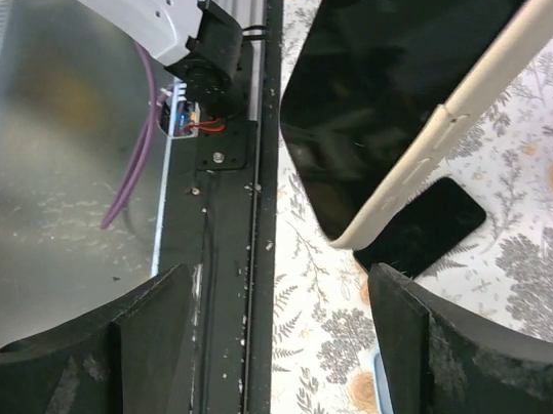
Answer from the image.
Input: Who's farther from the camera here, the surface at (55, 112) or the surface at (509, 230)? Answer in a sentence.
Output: I think the surface at (55, 112).
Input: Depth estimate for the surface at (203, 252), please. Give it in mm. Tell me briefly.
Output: Somewhere near 509 mm.
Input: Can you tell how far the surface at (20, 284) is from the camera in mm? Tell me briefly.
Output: Roughly 550 mm.
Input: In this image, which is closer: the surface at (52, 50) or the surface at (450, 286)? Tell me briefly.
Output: the surface at (450, 286)
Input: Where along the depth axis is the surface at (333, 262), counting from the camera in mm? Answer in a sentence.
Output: The depth is 474 mm.
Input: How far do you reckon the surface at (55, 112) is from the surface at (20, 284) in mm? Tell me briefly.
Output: Close to 268 mm.
